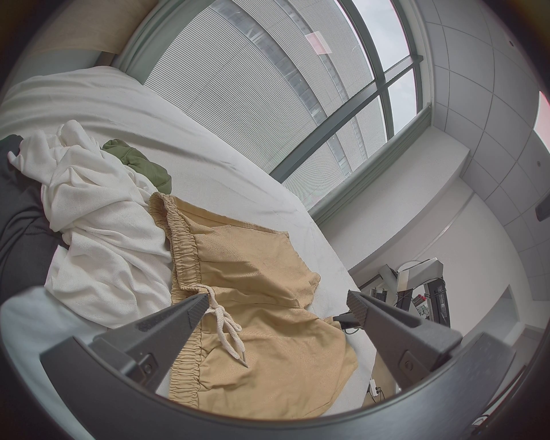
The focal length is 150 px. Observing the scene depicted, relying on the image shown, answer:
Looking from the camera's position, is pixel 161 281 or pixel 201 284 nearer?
pixel 161 281

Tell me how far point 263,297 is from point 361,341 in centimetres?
51.5

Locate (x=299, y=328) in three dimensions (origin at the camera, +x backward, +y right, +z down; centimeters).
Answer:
(-26.1, 5.0, 22.1)

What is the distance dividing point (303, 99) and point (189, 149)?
1136 mm

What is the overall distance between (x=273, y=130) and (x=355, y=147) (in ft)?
3.345

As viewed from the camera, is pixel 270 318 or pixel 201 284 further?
pixel 270 318

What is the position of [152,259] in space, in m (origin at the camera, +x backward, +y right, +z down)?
(-0.127, -0.129, 0.041)

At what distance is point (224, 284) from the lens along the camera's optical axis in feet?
0.607

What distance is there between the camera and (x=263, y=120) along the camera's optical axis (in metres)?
1.058

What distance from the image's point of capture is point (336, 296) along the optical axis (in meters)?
0.543

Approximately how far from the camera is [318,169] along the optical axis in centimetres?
155.4

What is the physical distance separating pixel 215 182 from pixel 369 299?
0.456 meters

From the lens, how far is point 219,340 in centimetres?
14.3

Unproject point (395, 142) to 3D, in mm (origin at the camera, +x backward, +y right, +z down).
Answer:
(-1474, 1602, -1035)

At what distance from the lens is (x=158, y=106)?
1.478 feet

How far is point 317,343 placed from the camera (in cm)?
25.9

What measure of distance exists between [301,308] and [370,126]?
1.966 meters

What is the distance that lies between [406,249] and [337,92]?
2.481m

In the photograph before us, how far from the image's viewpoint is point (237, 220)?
366mm

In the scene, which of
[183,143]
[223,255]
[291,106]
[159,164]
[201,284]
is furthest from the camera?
[291,106]

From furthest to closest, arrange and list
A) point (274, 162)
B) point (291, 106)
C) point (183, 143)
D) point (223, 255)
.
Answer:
1. point (274, 162)
2. point (291, 106)
3. point (183, 143)
4. point (223, 255)

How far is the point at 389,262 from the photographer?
2.065 m

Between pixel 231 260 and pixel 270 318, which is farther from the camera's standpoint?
pixel 270 318
